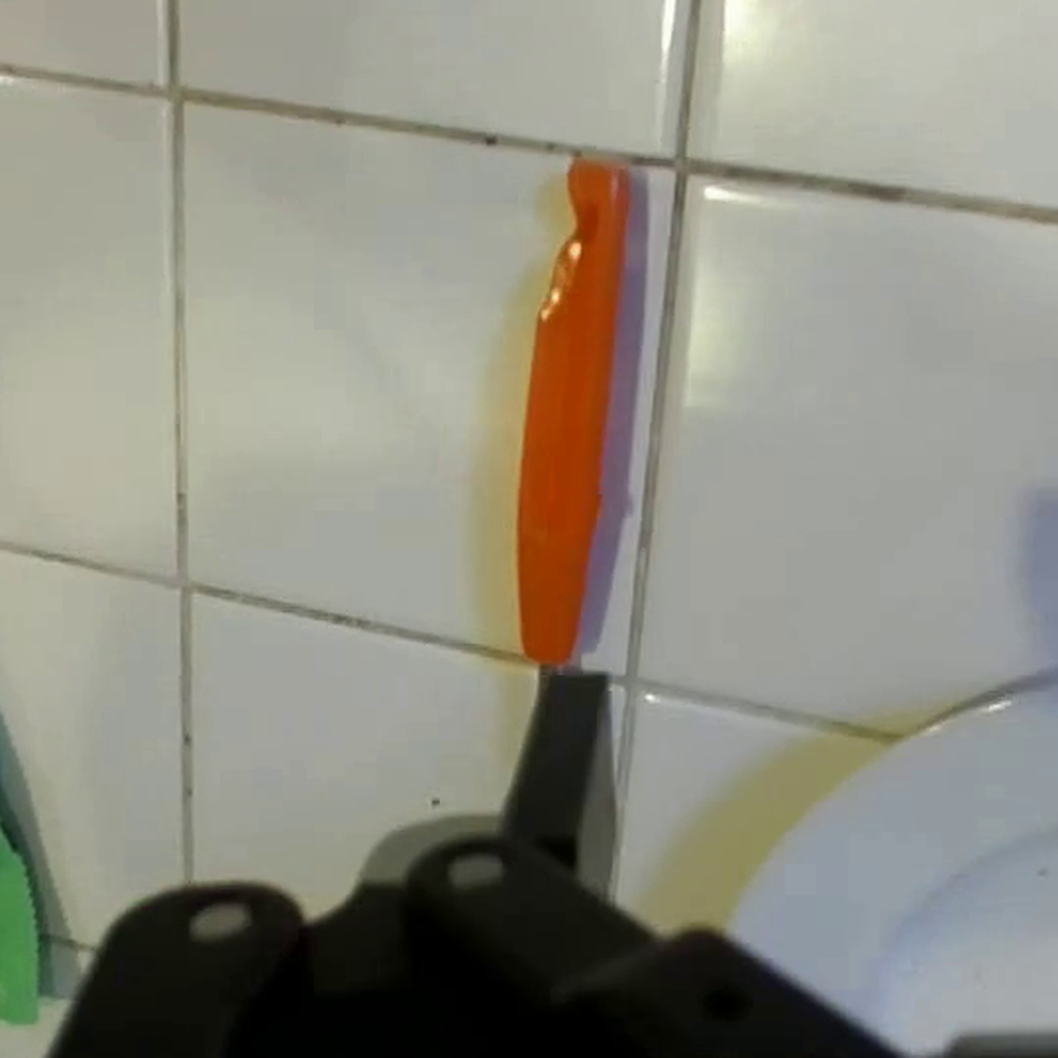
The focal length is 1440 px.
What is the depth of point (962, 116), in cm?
26.8
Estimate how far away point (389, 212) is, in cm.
30.2
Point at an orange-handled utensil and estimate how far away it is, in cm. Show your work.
Pixel: (578, 315)
Endpoints: (542, 664), (593, 162)
Apparent size = sqrt((593 - 542)**2 + (664 - 162)**2) = 505 px
True size ~ 11.0 cm
Depth = focal length * true size / apparent size = 1440 * 11.0 / 505 = 31.4 cm
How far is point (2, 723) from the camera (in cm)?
37.1
